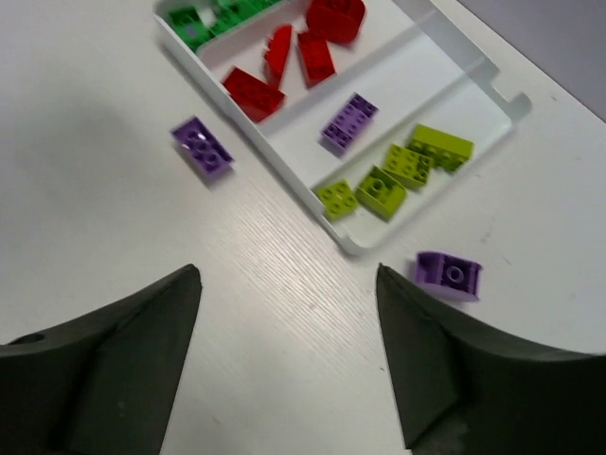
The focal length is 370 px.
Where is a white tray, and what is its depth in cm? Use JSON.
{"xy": [411, 62], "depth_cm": 43.7}
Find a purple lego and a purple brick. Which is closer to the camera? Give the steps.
Purple lego: at (449, 277), depth ≈ 33.0 cm
Purple brick: at (213, 160), depth ≈ 36.9 cm
Comparison: 33.0 < 36.9
Closer: purple lego
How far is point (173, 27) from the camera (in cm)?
39.3
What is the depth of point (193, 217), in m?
0.37
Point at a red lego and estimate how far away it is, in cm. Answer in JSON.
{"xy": [259, 100], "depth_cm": 37.9}
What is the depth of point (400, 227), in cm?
38.3
